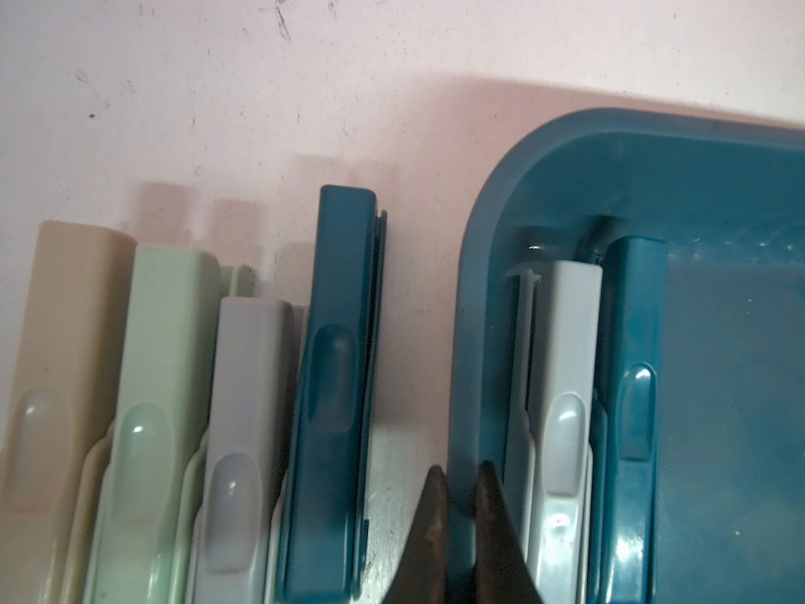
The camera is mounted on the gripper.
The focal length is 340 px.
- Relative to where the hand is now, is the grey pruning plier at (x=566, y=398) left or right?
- To line up with the grey pruning plier at (x=566, y=398), the gripper must shift right.
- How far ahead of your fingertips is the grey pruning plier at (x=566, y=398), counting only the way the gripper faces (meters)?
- Only counting the approach direction, the grey pruning plier at (x=566, y=398) is forward of the fingertip plane by 0.039 m.
